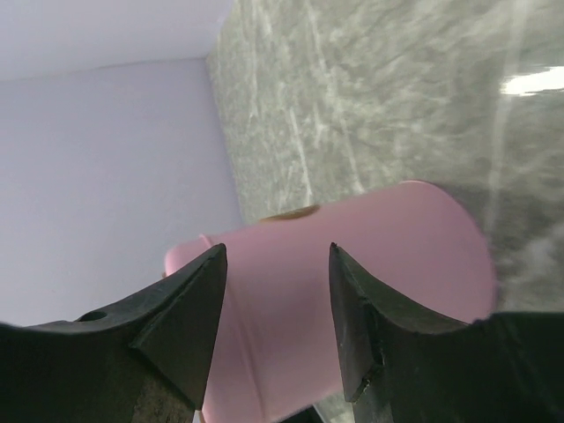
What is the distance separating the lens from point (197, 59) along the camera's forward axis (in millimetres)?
812

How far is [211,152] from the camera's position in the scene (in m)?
0.85

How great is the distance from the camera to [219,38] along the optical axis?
61.1 cm

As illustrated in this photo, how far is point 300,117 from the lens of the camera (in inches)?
14.68

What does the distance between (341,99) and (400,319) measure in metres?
0.24

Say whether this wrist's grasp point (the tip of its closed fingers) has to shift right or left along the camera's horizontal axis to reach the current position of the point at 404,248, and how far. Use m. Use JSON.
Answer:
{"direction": "right", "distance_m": 0.064}

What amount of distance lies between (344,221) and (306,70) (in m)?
0.20

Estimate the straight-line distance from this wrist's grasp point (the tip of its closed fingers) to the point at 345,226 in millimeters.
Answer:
47

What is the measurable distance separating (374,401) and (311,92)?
30.4cm

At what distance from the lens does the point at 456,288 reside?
17.8cm

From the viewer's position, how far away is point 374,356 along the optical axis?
0.225 ft

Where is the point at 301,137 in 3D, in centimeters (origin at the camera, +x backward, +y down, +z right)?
(-38.5, -8.0, 1.5)

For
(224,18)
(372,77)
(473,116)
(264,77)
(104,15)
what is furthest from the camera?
(224,18)

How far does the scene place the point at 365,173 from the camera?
28.2 cm

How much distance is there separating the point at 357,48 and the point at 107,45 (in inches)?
21.92

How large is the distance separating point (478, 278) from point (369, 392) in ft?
0.46

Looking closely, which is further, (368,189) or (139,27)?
(139,27)

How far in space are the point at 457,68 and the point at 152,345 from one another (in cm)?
18.3

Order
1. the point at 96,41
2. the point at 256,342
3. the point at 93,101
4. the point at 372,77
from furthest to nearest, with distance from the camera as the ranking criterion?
the point at 93,101, the point at 96,41, the point at 372,77, the point at 256,342

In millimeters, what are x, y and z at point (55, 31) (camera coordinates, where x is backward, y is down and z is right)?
(-513, -267, -349)

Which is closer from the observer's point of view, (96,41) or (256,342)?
(256,342)

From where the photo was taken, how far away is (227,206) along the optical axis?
88.1 centimetres

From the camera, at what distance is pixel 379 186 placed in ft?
0.88

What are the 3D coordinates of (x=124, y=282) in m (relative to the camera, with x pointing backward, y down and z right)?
(-0.828, 0.175, -0.394)

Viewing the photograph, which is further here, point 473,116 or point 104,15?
point 104,15

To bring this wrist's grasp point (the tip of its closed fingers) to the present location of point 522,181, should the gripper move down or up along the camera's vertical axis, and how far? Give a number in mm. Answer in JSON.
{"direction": "up", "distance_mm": 31}

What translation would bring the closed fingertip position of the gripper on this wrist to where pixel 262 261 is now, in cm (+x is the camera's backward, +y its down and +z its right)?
(-1.1, 0.5, -0.7)
